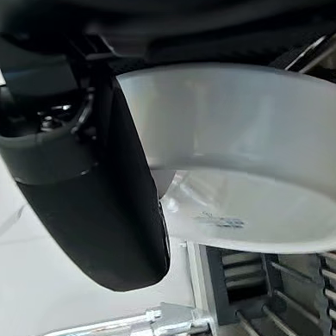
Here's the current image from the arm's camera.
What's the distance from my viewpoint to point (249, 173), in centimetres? Approx. 9 cm
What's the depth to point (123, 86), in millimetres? Approx. 90 mm
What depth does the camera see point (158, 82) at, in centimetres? Approx. 9 cm
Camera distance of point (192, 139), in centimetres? Approx. 9 cm
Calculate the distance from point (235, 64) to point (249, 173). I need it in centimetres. Approx. 4 cm
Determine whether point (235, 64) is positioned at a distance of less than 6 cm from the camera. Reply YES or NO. NO
